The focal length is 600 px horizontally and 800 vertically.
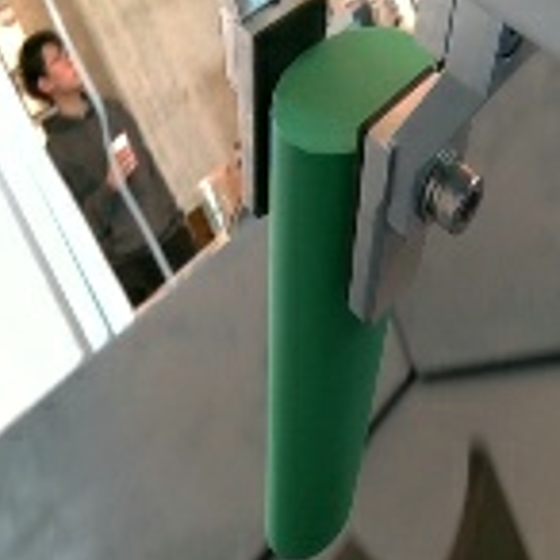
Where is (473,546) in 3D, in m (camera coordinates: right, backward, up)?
(0.063, -0.190, -0.065)

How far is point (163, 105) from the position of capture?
316.2 cm

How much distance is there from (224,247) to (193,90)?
282.1 centimetres

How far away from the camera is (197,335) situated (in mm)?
513

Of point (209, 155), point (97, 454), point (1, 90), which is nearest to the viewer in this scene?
point (97, 454)

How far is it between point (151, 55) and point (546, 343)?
3047 mm

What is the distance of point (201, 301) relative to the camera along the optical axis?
53.6cm

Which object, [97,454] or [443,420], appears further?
[97,454]

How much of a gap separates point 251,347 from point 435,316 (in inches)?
6.00

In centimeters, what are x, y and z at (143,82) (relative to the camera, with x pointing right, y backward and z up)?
(-68.9, -312.7, 74.4)

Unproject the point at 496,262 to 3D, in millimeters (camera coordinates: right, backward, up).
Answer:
(158, -437, 9)

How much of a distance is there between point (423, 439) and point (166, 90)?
297.6cm

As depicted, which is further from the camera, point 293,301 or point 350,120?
point 293,301

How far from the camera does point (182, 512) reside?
1.363 ft

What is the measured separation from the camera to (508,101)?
1.503ft

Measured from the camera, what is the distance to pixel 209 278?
0.55 meters

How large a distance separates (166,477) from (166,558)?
0.05 meters

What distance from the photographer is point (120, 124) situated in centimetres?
297.6

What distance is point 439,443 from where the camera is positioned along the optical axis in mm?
390

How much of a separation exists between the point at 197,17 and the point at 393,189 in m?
3.44

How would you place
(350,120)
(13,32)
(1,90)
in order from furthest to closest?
(13,32)
(1,90)
(350,120)

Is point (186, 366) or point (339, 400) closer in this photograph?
point (339, 400)

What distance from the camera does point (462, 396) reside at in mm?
419
